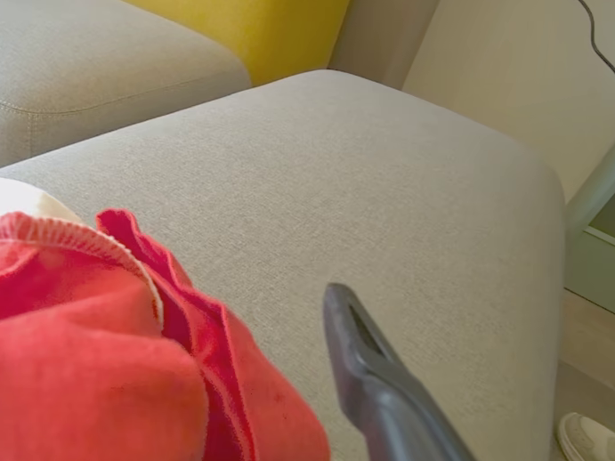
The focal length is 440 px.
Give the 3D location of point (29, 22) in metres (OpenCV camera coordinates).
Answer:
(-0.433, -0.329, 0.624)

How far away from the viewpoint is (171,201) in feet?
1.221

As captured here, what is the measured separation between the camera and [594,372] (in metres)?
0.915

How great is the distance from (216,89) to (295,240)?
17.73 inches

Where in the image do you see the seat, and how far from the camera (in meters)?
(374,175), 0.505 meters

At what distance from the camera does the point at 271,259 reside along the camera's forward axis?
352 millimetres

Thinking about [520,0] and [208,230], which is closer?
[208,230]

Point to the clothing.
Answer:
[18, 352]

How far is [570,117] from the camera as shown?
1.246 meters

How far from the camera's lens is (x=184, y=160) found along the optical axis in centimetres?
43.4

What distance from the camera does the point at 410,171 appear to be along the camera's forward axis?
533mm

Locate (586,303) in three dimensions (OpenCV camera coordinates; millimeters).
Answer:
(607, 160, 1082)

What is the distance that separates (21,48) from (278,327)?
561mm

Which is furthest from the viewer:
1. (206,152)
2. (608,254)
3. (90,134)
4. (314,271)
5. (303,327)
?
(608,254)

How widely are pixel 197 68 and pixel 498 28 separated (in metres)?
0.901

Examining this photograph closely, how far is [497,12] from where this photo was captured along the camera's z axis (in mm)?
1220

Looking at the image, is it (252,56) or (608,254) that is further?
(608,254)

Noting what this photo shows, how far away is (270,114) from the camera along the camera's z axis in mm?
578

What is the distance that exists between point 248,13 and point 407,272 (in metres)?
0.694
